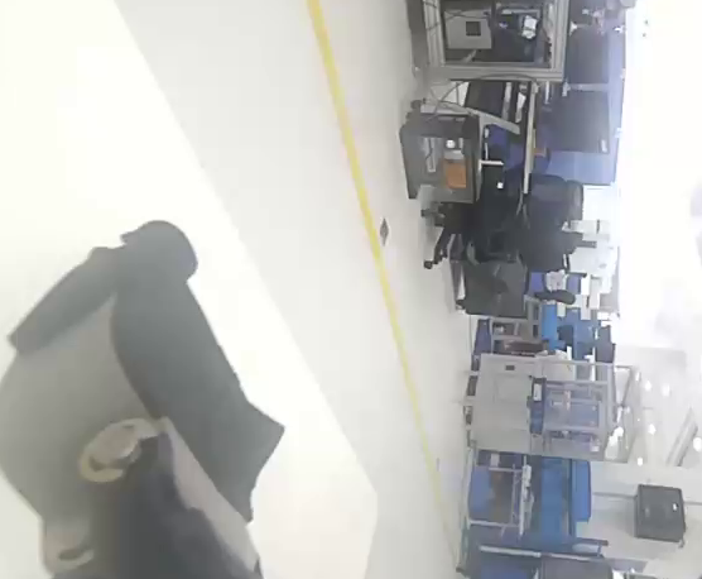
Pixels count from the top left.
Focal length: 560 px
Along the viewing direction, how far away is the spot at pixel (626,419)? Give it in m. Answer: 5.90 m
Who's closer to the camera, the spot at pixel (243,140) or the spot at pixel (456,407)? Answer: the spot at pixel (243,140)
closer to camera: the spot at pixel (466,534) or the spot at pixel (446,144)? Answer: the spot at pixel (446,144)
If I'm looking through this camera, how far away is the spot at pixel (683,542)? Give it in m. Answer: 5.45 m
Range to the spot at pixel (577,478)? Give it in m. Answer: 5.75 m
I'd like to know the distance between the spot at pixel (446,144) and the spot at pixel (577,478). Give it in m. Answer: 4.35 m
